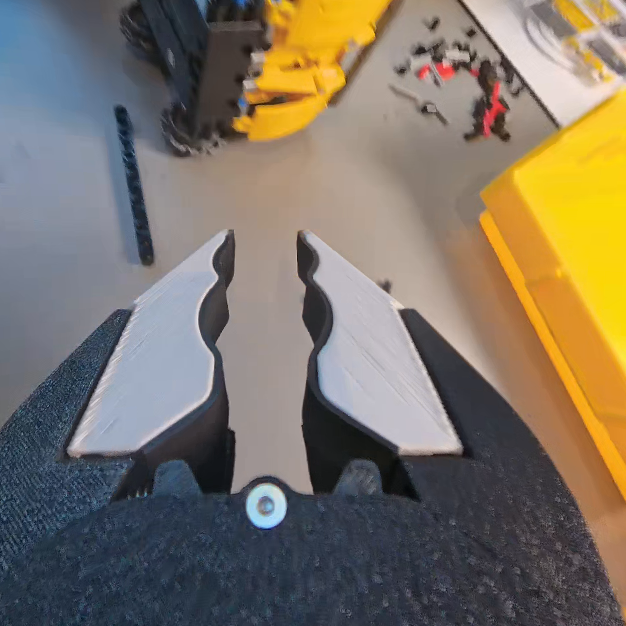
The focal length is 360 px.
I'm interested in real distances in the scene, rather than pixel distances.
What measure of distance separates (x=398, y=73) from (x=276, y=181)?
15.7cm

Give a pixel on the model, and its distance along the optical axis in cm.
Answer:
(259,24), 13.2 cm

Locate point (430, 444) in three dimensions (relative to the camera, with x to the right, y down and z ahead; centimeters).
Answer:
(2.0, 2.2, 7.0)

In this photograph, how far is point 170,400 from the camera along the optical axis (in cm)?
7.0

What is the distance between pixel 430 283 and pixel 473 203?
3.12 inches

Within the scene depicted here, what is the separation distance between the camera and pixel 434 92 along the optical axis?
0.292 m

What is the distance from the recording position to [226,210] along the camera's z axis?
0.207 meters

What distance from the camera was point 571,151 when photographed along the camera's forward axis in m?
0.212

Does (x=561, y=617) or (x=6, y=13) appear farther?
(x=6, y=13)

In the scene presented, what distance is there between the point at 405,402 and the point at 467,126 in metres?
0.293

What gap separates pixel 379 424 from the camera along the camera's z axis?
2.82 inches

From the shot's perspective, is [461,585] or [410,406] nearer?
[461,585]

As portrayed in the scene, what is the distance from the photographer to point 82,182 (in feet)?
0.599

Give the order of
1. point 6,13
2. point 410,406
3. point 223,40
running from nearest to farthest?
point 410,406 < point 223,40 < point 6,13

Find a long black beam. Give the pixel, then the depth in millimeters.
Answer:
[133, 184], 184 millimeters

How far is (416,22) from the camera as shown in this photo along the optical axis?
12.30 inches

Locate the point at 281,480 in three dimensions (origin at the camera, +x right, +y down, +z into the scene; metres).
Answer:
(-0.016, 0.074, 0.175)

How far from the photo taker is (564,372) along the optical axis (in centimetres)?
24.2

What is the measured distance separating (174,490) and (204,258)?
2.76 inches
